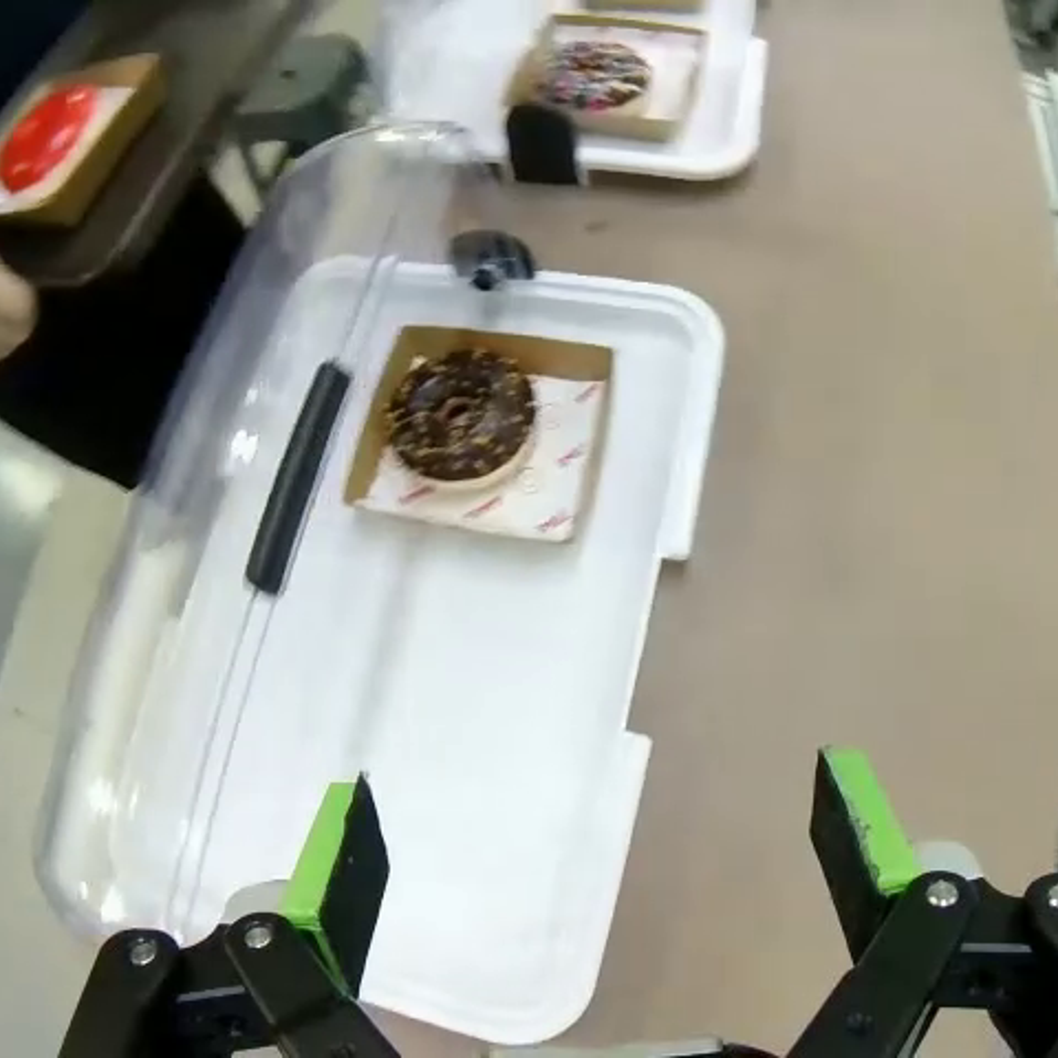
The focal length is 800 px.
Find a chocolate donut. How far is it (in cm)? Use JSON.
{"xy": [461, 413], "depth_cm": 45.5}
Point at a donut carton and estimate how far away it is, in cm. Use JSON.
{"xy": [536, 501], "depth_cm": 46.7}
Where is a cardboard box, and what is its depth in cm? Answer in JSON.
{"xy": [65, 197], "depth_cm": 32.9}
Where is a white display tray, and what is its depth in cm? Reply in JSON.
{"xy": [452, 662], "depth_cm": 44.3}
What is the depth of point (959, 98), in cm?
57.2
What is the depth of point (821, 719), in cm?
42.0
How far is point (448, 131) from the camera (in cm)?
35.1
